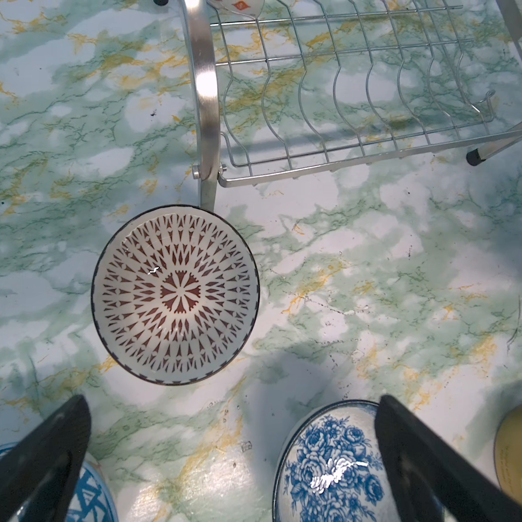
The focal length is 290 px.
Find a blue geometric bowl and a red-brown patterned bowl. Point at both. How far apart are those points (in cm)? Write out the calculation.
Blue geometric bowl: at (94, 502), depth: about 18.1 cm
Red-brown patterned bowl: at (174, 293), depth: about 24.6 cm
Offset across the image: about 11.8 cm
Depth offset = 24.6 - 18.1 = 6.5 cm
Total distance = sqrt(offset across the image^2 + depth offset^2) = sqrt(11.8^2 + 6.5^2) = 13.5 cm
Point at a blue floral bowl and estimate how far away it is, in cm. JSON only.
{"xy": [328, 465], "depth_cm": 24.0}
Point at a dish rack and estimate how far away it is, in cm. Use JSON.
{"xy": [338, 90], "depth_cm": 32.6}
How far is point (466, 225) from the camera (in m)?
0.313
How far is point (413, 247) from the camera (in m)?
0.300
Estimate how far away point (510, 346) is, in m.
0.292
